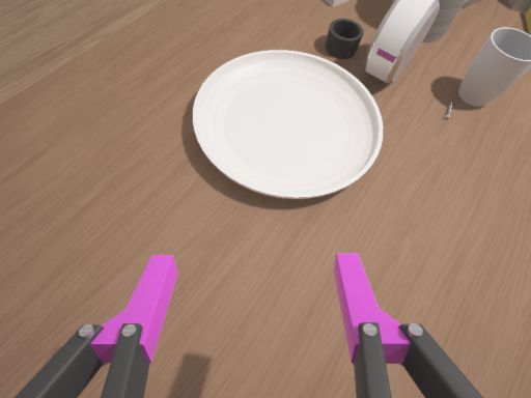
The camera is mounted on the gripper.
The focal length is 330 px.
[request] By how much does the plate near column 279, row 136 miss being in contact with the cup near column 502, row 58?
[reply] 11.0 centimetres
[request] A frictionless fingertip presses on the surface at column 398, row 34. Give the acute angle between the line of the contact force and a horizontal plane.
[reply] 35 deg
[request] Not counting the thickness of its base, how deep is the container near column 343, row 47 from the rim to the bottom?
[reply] 1.9 centimetres
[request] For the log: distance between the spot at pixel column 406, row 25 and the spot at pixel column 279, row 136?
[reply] 15.3 centimetres
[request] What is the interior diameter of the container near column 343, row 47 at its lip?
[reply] 3.1 centimetres
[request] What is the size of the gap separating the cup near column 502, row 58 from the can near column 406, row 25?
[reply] 5.5 centimetres
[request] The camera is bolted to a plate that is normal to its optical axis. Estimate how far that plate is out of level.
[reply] 29 deg
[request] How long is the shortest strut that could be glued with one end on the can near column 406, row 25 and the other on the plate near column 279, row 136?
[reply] 1.7 centimetres
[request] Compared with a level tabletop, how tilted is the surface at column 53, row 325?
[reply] 0 deg
